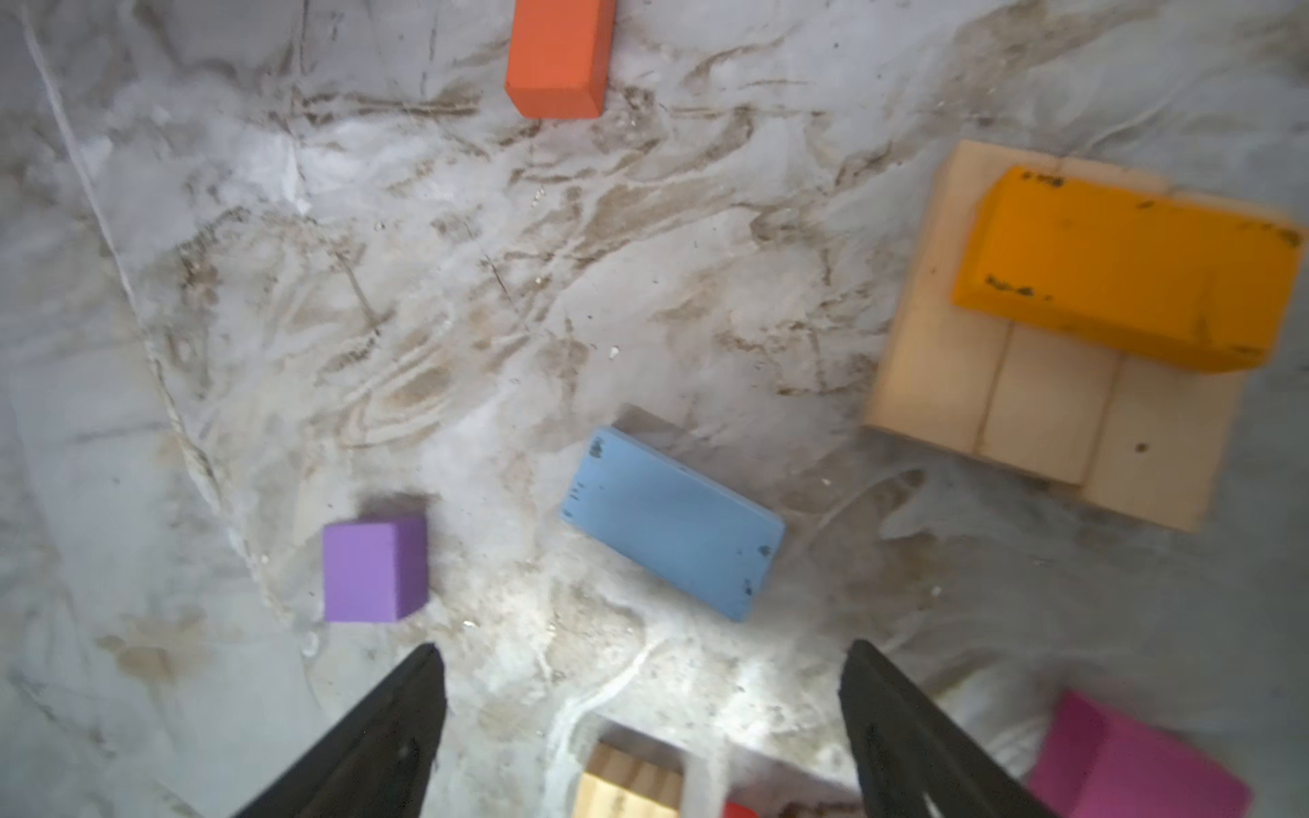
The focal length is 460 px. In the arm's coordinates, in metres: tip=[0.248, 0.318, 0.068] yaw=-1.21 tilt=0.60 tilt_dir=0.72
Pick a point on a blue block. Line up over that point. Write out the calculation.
Blue block: pixel (643, 504)
Going straight down, the gripper lands at: (678, 592)
Offset right in the picture: about -0.007 m
Offset up in the picture: about 0.027 m
Picture right, in the arm's axes = (cos(yaw), sin(yaw)) = (cos(-1.21), sin(-1.21)) = (0.353, -0.936)
Picture up, in the arm's axes = (-sin(yaw), cos(yaw)) = (0.936, 0.353)
Move = offset right * picture right + offset up * picture up = -0.007 * (0.353, -0.936) + 0.027 * (0.936, 0.353) = (0.023, 0.016) m
Target = tip + move = (0.248, 0.318) + (0.023, 0.016) = (0.271, 0.334) m
Length of the move = sqrt(0.023^2 + 0.016^2) = 0.028 m
Already lined up (within 0.02 m)? 0.028 >= 0.02, so no
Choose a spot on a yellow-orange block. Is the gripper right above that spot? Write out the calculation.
Yellow-orange block: pixel (1161, 277)
Going straight down, the gripper lands at: (678, 592)
Offset right in the picture: about 0.111 m
Offset up in the picture: about 0.076 m
Picture right, in the arm's axes = (cos(yaw), sin(yaw)) = (cos(-1.21), sin(-1.21)) = (0.353, -0.936)
Picture up, in the arm's axes = (-sin(yaw), cos(yaw)) = (0.936, 0.353)
Move = offset right * picture right + offset up * picture up = 0.111 * (0.353, -0.936) + 0.076 * (0.936, 0.353) = (0.110, -0.077) m
Target = tip + move = (0.248, 0.318) + (0.110, -0.077) = (0.358, 0.241) m
Length of the move = sqrt(0.110^2 + (-0.077)^2) = 0.134 m
Lined up (within 0.02 m)? 0.134 >= 0.02, so no
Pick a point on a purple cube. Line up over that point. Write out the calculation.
Purple cube: pixel (375, 555)
Going straight down, the gripper lands at: (678, 592)
Offset right in the picture: about -0.096 m
Offset up in the picture: about 0.011 m
Picture right, in the arm's axes = (cos(yaw), sin(yaw)) = (cos(-1.21), sin(-1.21)) = (0.353, -0.936)
Picture up, in the arm's axes = (-sin(yaw), cos(yaw)) = (0.936, 0.353)
Move = offset right * picture right + offset up * picture up = -0.096 * (0.353, -0.936) + 0.011 * (0.936, 0.353) = (-0.024, 0.094) m
Target = tip + move = (0.248, 0.318) + (-0.024, 0.094) = (0.224, 0.412) m
Length of the move = sqrt((-0.024)^2 + 0.094^2) = 0.097 m
Already lined up (within 0.02 m)? 0.097 >= 0.02, so no
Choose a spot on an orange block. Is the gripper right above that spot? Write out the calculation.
Orange block: pixel (561, 41)
Going straight down, the gripper lands at: (678, 592)
Offset right in the picture: about -0.032 m
Offset up in the picture: about 0.163 m
Picture right, in the arm's axes = (cos(yaw), sin(yaw)) = (cos(-1.21), sin(-1.21)) = (0.353, -0.936)
Picture up, in the arm's axes = (-sin(yaw), cos(yaw)) = (0.936, 0.353)
Move = offset right * picture right + offset up * picture up = -0.032 * (0.353, -0.936) + 0.163 * (0.936, 0.353) = (0.141, 0.087) m
Target = tip + move = (0.248, 0.318) + (0.141, 0.087) = (0.389, 0.405) m
Length of the move = sqrt(0.141^2 + 0.087^2) = 0.166 m
Lined up (within 0.02 m)? 0.166 >= 0.02, so no
